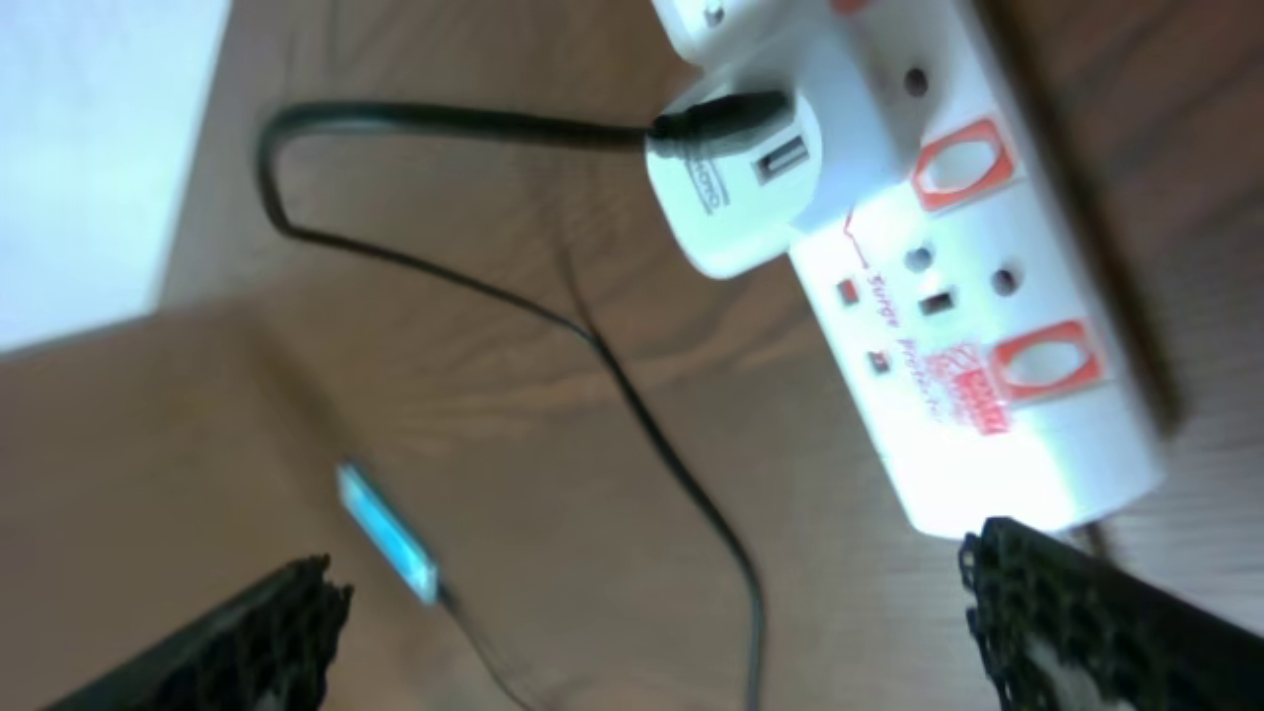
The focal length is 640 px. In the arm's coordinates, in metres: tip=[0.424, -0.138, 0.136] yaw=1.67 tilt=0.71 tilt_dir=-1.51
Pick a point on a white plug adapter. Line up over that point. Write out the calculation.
White plug adapter: pixel (743, 200)
Where the gripper would land: (910, 350)
Error right in the image ≈ -0.036 m
Error up in the image ≈ 0.042 m
Image right, in the arm's axes = (cos(yaw), sin(yaw)) = (cos(1.67), sin(1.67)) = (-0.099, 0.995)
Image up, in the arm's axes = (-sin(yaw), cos(yaw)) = (-0.995, -0.099)
Move = error right · image right + error up · image up = -0.036 · (-0.099, 0.995) + 0.042 · (-0.995, -0.099) = (-0.038, -0.040) m
Goal = tip + move = (0.424, -0.138) + (-0.038, -0.040) = (0.386, -0.178) m
Distance to move = √((-0.038)² + (-0.040)²) = 0.055 m
Lined up already (within 0.02 m)? 0.055 ≥ 0.02, so no
